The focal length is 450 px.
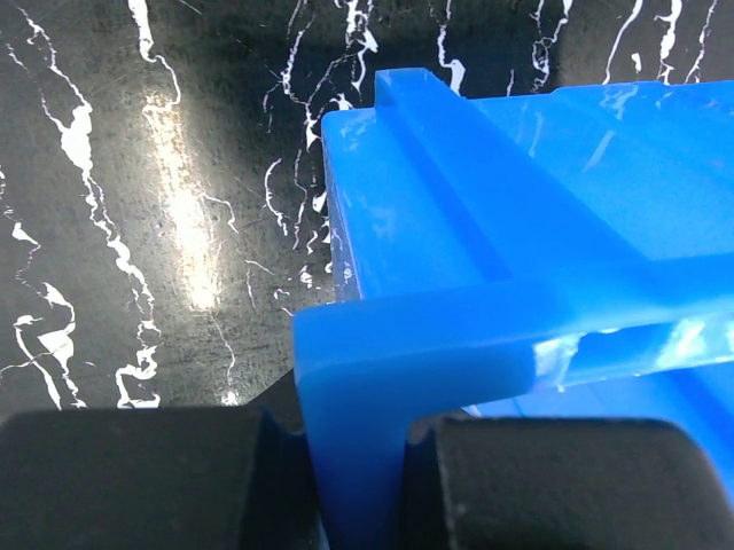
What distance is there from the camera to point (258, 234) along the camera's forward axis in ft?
0.77

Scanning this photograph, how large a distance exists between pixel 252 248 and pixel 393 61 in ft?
0.38

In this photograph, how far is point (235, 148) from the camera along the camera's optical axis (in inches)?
8.33

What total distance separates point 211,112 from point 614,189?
172mm

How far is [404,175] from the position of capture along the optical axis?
0.324ft

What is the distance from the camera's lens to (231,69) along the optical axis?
19.6 cm

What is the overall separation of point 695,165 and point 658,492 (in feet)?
0.34

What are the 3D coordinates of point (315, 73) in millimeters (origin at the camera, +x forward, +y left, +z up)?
(206, 24, 95)

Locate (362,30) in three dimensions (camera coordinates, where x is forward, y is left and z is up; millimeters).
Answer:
(203, 3, 114)

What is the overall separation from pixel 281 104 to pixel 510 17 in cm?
12.1

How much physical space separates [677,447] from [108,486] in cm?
4.4

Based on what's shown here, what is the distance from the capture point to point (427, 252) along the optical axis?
77mm

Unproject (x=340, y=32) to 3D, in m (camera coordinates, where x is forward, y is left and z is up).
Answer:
(0.201, 0.013, 0.112)

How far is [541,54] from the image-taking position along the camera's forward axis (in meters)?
0.23

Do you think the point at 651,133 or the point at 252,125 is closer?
the point at 651,133

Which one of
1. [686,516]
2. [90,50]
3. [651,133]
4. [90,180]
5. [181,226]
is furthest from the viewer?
[181,226]

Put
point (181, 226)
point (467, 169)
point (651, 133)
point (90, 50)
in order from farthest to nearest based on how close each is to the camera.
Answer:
point (181, 226)
point (90, 50)
point (651, 133)
point (467, 169)

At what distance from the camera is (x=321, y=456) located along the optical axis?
2.25 inches

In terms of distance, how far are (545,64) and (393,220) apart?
20.0 cm

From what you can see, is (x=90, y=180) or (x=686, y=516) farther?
(x=90, y=180)

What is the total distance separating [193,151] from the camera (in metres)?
0.21

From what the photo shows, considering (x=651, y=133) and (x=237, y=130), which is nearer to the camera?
(x=651, y=133)

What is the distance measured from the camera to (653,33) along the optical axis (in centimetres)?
24.2
